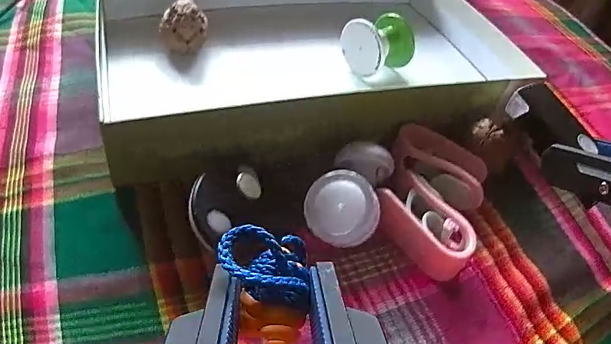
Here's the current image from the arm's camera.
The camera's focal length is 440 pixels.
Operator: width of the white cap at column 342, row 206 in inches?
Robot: 1.1 in.
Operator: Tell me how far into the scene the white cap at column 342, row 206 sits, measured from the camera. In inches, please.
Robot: 6.3 in.
